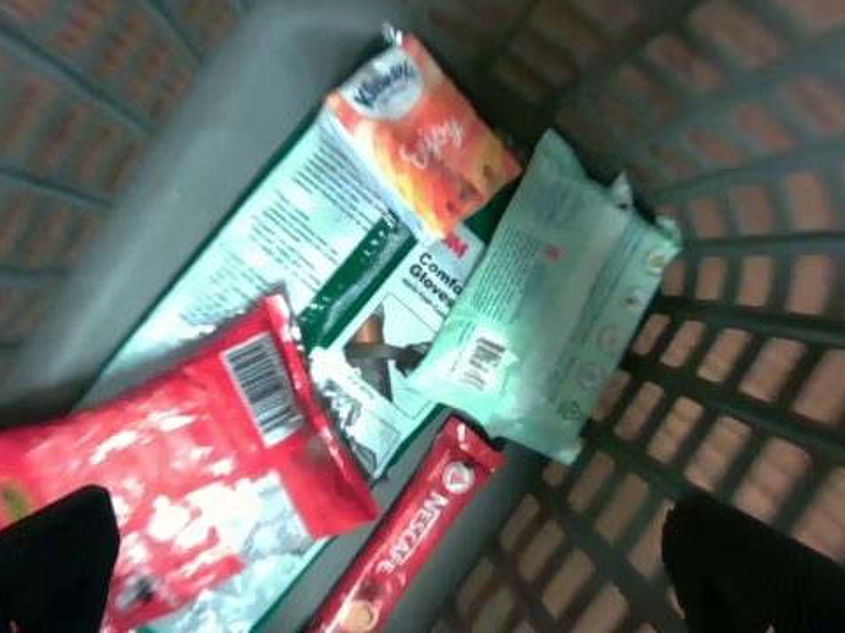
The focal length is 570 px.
left/right shift for the green-and-white box at x=286, y=264: 4 cm to the left.
the Nescafe stick at x=409, y=538 vertical offset from gripper line, tool frame: 15 cm down.
in-plane offset from the gripper axis to the orange packet at x=418, y=150: 1 cm to the right, then 3 cm up.
L/R offset from the fingertips to the red packet at x=155, y=475: 9 cm to the left.
the Nescafe stick at x=409, y=538 L/R of the gripper: Right.
forward distance from the jaw tips along the gripper's axis to the red packet at x=155, y=475: 11 cm.
the white wipes pack at x=543, y=301 side relative to gripper (left/right): Right.
the white wipes pack at x=543, y=301 distance from lens: 25 cm.
